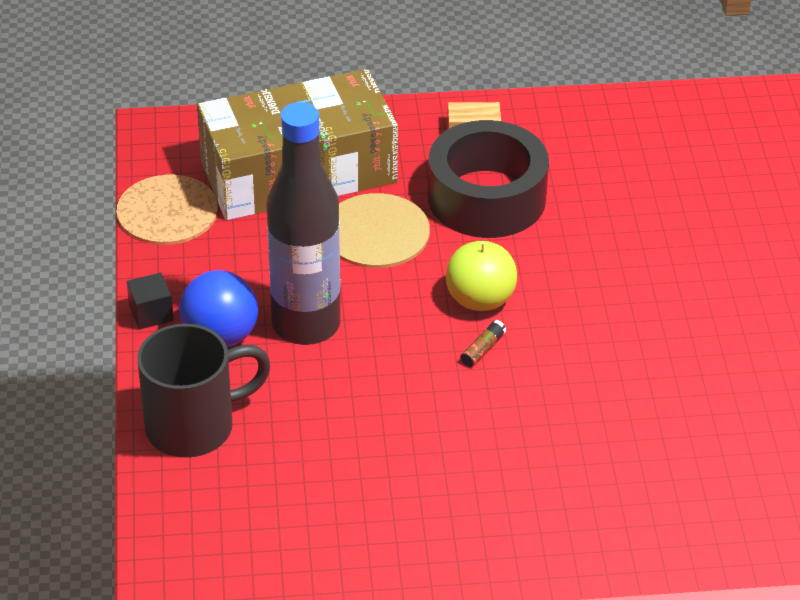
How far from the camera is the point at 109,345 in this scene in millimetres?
2735

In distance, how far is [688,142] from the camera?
2.09 meters

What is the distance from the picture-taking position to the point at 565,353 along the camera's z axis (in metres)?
1.89

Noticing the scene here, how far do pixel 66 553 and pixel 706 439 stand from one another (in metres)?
0.95

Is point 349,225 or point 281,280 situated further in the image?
point 349,225

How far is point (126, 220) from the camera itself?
2.00 m

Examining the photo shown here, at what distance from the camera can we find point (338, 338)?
1.90m

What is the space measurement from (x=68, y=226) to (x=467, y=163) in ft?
3.23

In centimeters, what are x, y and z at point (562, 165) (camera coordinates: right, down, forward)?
(15.2, -12.6, 206.2)

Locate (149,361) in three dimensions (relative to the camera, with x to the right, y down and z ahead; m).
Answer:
(-0.204, 0.050, 1.792)

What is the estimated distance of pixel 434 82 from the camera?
10.218ft

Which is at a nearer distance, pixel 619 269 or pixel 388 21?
pixel 619 269

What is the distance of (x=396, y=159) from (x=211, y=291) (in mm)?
266

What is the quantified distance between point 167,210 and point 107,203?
937 mm

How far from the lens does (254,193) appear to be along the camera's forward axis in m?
1.99

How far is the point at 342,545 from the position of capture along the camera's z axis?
1.73 m

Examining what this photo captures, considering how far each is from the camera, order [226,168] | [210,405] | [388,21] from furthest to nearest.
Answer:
[388,21], [226,168], [210,405]

